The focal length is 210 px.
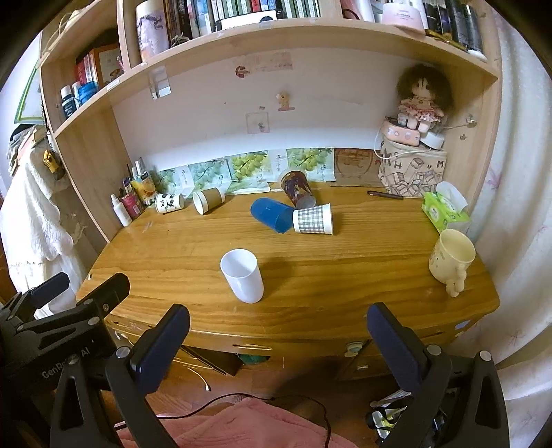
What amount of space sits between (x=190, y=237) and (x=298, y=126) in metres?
0.461

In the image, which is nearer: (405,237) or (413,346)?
(413,346)

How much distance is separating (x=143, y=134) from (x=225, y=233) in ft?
1.771

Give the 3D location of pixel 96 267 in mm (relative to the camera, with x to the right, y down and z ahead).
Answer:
(-607, 80, 509)

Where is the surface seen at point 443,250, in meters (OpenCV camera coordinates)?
(0.309, 0.013, 0.315)

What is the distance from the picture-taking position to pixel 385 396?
28.38 inches

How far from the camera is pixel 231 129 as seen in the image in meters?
0.605

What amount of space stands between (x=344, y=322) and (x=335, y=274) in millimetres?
104

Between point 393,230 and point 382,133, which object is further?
point 382,133

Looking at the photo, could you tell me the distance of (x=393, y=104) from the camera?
48.7cm

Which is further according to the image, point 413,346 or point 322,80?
point 322,80

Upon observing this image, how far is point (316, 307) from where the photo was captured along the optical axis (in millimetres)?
362

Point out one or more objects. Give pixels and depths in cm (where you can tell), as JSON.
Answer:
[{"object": "dark patterned cup", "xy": [298, 187], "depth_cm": 53.6}, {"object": "panda cup", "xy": [169, 202], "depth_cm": 61.9}, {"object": "checked cup", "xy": [312, 219], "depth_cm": 45.5}, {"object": "white cup", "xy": [241, 276]}, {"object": "blue cup", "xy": [272, 214], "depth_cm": 48.4}, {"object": "cream mug", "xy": [450, 261], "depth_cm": 30.2}]

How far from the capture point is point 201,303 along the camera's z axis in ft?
1.293

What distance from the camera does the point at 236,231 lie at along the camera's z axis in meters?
0.537

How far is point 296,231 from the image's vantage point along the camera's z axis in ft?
1.593

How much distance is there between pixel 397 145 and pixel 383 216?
20.5cm

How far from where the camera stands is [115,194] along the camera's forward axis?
602 mm
